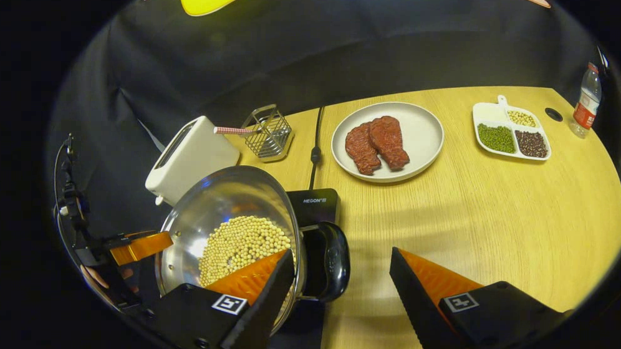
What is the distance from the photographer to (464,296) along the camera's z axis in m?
0.055

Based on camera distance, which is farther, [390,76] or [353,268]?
[390,76]

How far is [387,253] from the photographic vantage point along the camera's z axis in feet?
0.763

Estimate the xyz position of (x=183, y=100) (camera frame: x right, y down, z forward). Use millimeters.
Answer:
(-449, -277, 545)

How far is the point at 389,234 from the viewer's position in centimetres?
24.8

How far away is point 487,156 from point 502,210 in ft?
0.369

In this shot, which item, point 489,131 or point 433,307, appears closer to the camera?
point 433,307

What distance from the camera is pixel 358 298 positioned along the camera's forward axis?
0.685 feet

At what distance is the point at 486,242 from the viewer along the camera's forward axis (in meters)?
0.168

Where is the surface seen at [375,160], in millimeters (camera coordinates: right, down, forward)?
(105, -26, 312)

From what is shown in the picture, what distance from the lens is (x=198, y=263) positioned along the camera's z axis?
0.244 m

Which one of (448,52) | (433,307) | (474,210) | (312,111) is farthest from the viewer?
(312,111)

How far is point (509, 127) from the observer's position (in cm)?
21.7

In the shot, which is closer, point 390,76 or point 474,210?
point 474,210

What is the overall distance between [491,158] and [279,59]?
20.58 inches

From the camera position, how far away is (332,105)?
0.510 meters

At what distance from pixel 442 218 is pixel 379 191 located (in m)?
0.109

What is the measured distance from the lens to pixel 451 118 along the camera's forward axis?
0.316 metres

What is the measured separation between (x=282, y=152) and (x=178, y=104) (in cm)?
49.4

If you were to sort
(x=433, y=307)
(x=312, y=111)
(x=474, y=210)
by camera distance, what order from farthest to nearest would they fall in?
1. (x=312, y=111)
2. (x=474, y=210)
3. (x=433, y=307)

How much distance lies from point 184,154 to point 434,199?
46.3 cm

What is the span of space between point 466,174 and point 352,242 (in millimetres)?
212

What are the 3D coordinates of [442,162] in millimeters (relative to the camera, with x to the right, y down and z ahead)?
(213, -22, 272)
